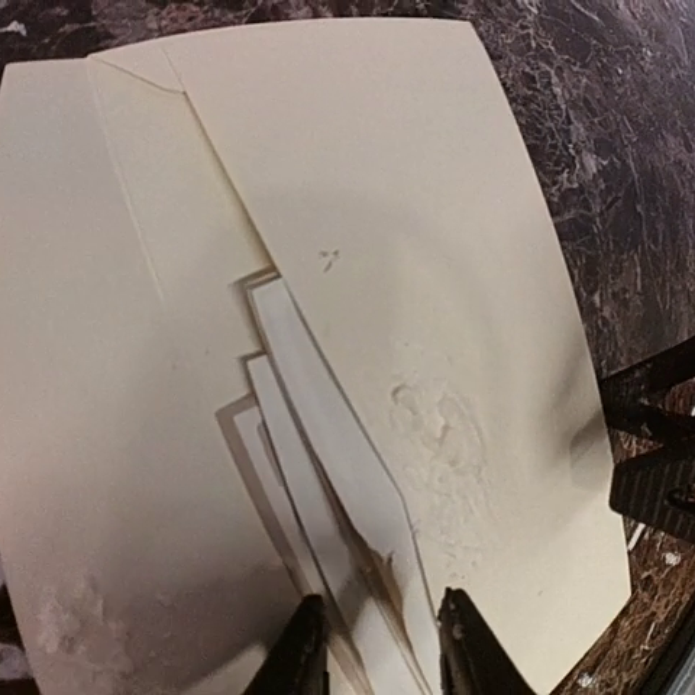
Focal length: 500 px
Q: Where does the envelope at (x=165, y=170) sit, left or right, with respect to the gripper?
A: left
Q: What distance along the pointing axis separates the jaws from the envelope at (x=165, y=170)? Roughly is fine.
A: approx. 3 centimetres
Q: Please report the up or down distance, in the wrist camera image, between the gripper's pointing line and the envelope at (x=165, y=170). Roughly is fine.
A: up: 8 centimetres
